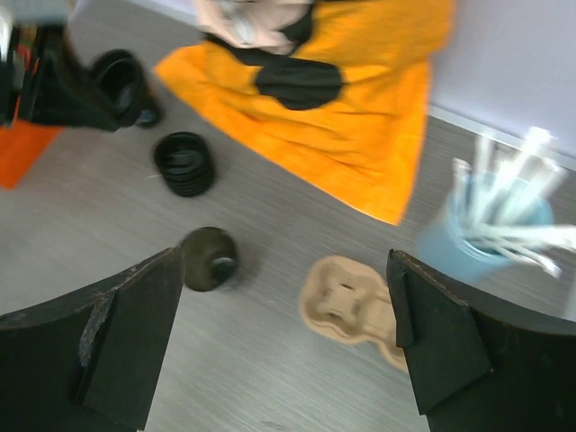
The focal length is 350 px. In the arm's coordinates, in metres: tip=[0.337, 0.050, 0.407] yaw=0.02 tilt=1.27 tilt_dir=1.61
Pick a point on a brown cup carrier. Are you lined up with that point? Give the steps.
Brown cup carrier: pixel (345, 297)
Where the gripper would land if lowered vertically: (307, 332)
Error right in the image ≈ 0.055 m
Error up in the image ≈ 0.045 m
Image right, in the arm's axes = (cos(yaw), sin(yaw)) = (cos(0.02), sin(0.02)) = (1.000, 0.020)
Image up, in the arm's axes = (-sin(yaw), cos(yaw)) = (-0.020, 1.000)
Move = error right · image right + error up · image up = 0.055 · (1.000, 0.020) + 0.045 · (-0.020, 1.000) = (0.054, 0.046) m
New position = tip + move = (0.337, 0.050) + (0.054, 0.046) = (0.391, 0.096) m
Length of the move = √(0.054² + 0.046²) = 0.071 m
Lined up (within 0.02 m)? 0.071 ≥ 0.02, so no
